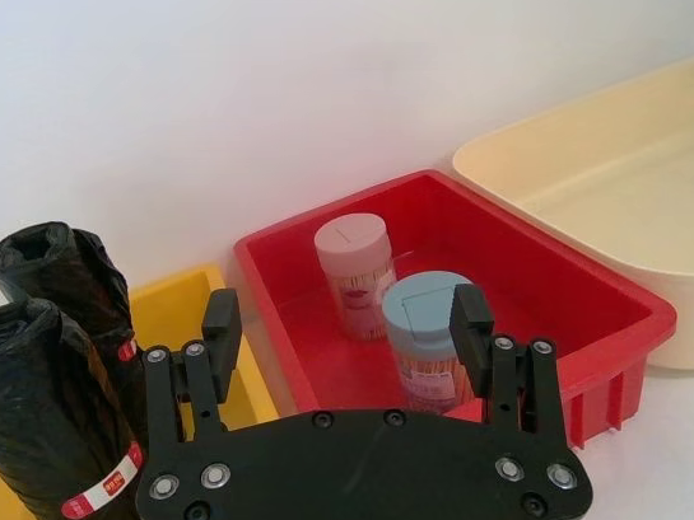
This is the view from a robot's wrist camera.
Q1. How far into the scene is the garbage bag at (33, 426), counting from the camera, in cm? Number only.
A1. 16.8

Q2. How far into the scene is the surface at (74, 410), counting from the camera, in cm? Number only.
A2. 17.6

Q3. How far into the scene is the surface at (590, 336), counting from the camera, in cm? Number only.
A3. 29.7

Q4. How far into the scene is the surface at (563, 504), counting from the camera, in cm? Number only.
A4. 9.5

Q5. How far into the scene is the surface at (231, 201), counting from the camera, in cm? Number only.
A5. 38.5

